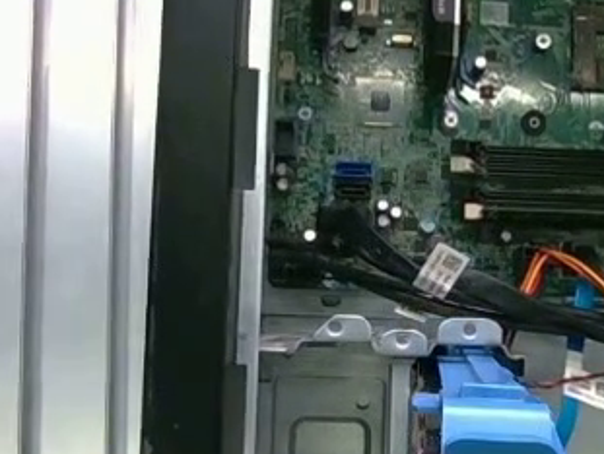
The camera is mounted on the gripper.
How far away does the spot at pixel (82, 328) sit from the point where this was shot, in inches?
Roughly 14.9 in
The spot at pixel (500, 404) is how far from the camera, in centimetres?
Roughly 12.2 cm
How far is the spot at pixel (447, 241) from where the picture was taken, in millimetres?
Roughly 344 mm
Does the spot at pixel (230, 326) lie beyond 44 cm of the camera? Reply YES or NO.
NO
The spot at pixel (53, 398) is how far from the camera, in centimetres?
Roughly 37.6 cm
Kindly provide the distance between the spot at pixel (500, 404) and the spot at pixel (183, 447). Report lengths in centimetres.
Roughly 9.6 cm
